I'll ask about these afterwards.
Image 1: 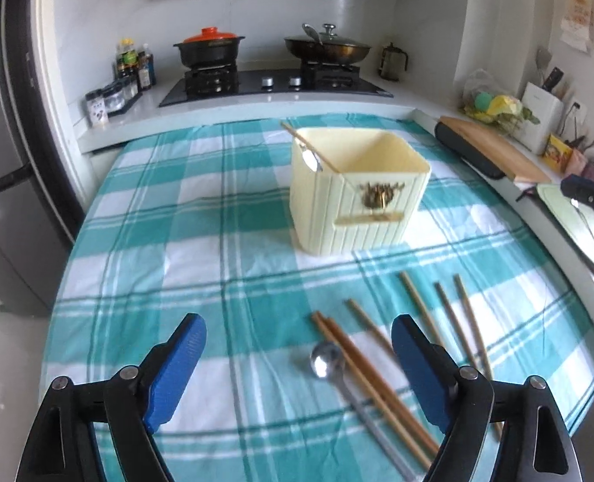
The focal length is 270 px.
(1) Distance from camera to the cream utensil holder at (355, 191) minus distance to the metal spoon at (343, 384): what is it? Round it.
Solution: 5 cm.
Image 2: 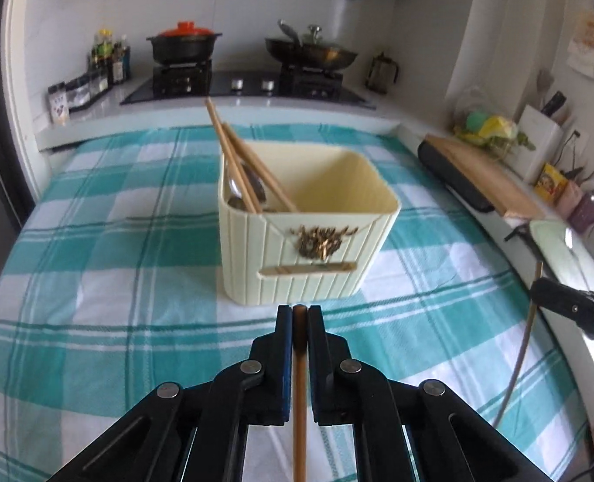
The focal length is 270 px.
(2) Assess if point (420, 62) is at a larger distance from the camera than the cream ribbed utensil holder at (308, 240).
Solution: Yep.
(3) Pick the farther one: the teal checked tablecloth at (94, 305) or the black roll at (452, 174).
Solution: The black roll.
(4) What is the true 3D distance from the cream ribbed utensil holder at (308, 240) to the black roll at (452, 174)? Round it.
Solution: 48 cm.
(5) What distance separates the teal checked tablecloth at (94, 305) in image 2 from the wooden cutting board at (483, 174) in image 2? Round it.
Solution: 73 cm.
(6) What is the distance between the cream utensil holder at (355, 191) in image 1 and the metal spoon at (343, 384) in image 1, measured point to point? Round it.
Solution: 20 cm.
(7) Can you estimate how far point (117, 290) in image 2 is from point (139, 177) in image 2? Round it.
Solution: 24 cm.
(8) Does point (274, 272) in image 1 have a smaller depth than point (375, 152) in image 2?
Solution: Yep.
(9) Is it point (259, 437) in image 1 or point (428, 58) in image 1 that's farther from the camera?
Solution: Point (428, 58) in image 1.
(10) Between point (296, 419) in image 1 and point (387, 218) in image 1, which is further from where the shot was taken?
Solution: Point (387, 218) in image 1.
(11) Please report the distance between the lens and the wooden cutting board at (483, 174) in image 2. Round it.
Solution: 49 cm.
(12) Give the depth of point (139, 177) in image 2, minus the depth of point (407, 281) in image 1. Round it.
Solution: 9 cm.
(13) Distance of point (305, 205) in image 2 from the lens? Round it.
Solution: 34 cm.
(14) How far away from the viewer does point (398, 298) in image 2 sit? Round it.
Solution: 32 cm.
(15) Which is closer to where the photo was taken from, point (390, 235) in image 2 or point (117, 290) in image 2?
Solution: Point (117, 290) in image 2.
